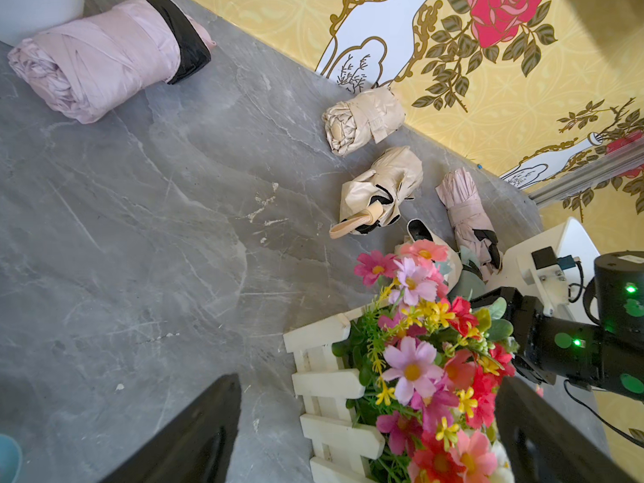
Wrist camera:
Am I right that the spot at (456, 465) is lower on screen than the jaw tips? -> yes
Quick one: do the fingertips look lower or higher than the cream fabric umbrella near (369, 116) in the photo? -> lower
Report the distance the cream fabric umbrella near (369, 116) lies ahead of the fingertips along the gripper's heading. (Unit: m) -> 0.381
